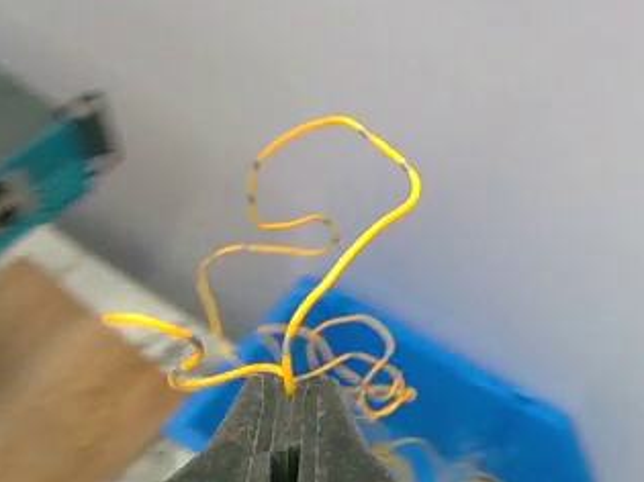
Depth estimate for the spot at (x=93, y=440), please. Answer: about 58.8 centimetres
Depth estimate for the spot at (x=448, y=254), please. Answer: about 47.5 centimetres
Depth estimate for the spot at (x=84, y=74), please. Answer: about 59.9 centimetres
Depth estimate for the spot at (x=176, y=395), please. Answer: about 61.6 centimetres
Depth estimate for the spot at (x=254, y=131), please. Answer: about 51.6 centimetres
